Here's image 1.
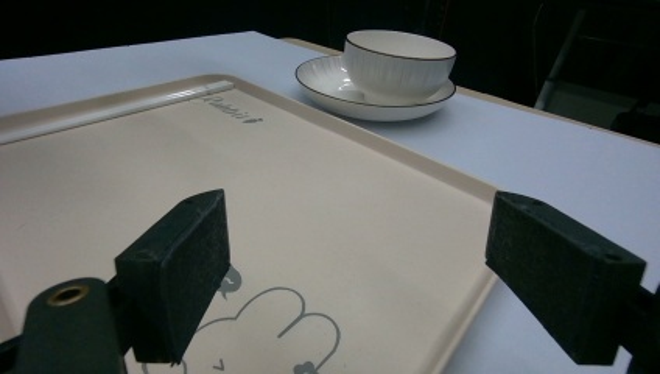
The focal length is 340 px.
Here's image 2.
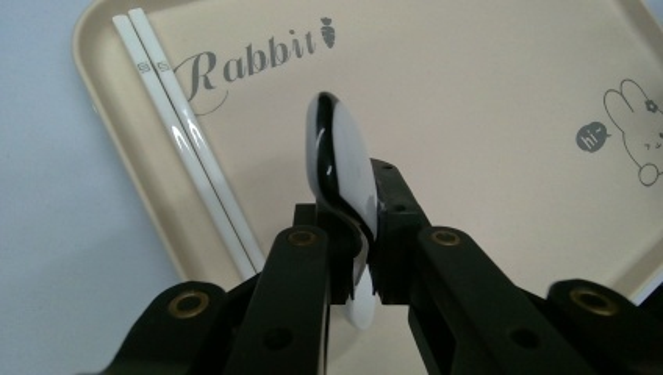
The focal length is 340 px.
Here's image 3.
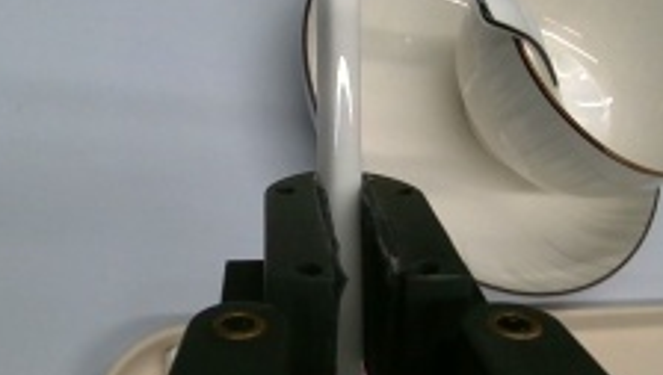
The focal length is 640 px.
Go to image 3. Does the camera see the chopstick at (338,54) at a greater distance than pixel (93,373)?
no
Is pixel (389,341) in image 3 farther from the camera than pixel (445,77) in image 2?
no
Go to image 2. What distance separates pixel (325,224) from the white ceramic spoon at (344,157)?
roughly 18 millimetres
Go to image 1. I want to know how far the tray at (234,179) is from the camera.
roughly 254 millimetres
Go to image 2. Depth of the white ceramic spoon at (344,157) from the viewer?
roughly 77 millimetres
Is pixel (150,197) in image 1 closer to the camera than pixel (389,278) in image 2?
no
